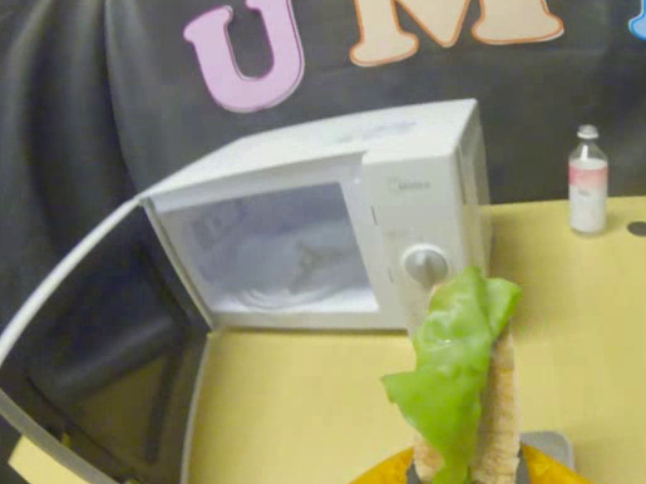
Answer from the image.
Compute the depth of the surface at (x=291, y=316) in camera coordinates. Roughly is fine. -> 54 centimeters or so.
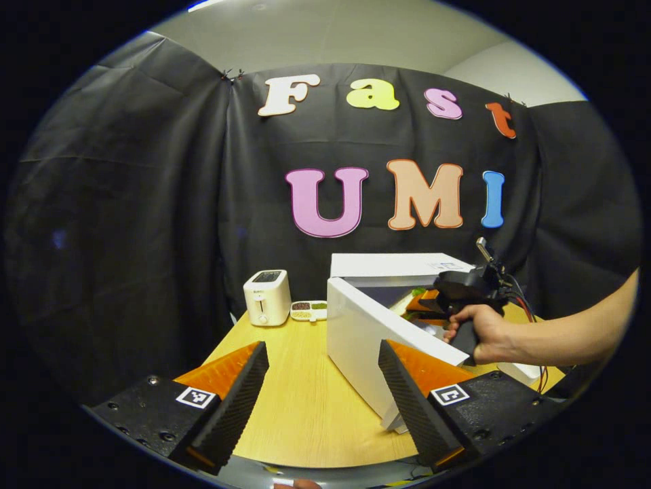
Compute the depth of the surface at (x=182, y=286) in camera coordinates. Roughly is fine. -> 58 centimeters or so.
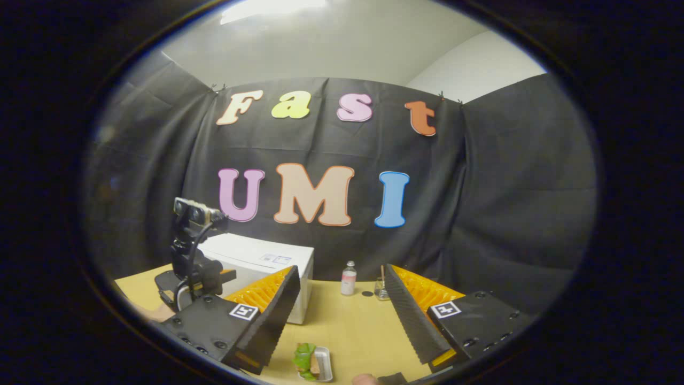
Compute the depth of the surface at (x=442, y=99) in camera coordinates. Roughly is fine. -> 85 centimeters or so.
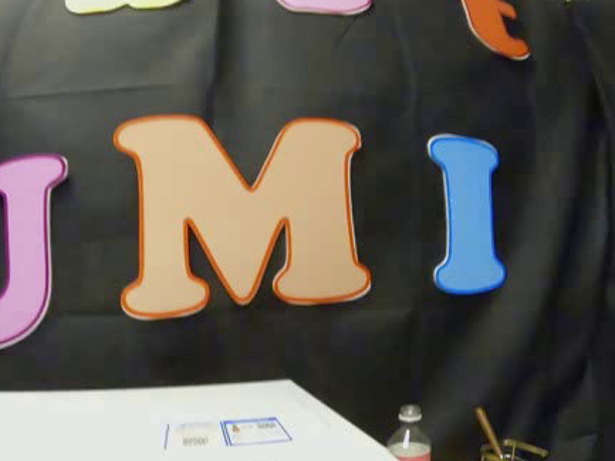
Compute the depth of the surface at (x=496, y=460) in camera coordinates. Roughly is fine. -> 50 centimeters or so.
